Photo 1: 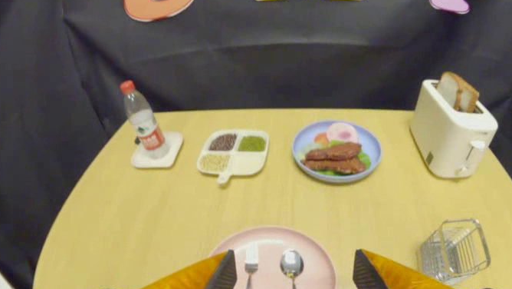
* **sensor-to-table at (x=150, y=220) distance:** 454 mm.
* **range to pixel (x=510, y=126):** 608 mm.
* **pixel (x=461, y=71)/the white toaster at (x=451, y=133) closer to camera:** The white toaster at (x=451, y=133).
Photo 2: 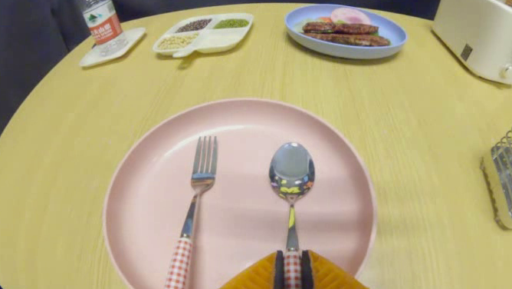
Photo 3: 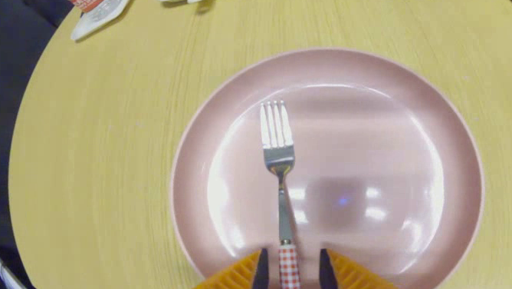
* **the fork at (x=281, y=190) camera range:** 157 mm.
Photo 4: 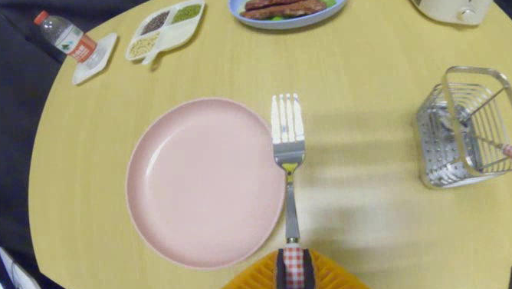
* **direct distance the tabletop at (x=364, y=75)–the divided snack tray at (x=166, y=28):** 364 mm.
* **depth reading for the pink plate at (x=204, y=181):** 279 mm.
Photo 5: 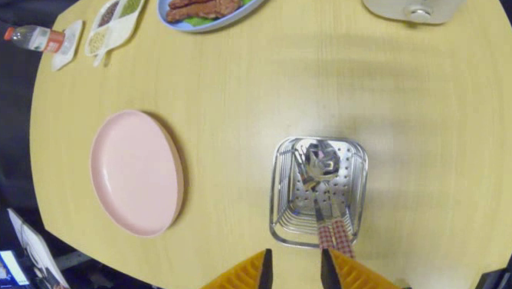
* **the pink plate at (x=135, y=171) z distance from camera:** 368 mm.
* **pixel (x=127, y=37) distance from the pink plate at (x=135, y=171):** 270 mm.
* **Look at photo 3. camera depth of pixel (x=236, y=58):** 206 mm.
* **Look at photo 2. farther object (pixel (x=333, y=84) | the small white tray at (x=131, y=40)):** The small white tray at (x=131, y=40).
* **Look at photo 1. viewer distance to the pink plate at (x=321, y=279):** 313 mm.
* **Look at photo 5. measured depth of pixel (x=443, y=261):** 236 mm.
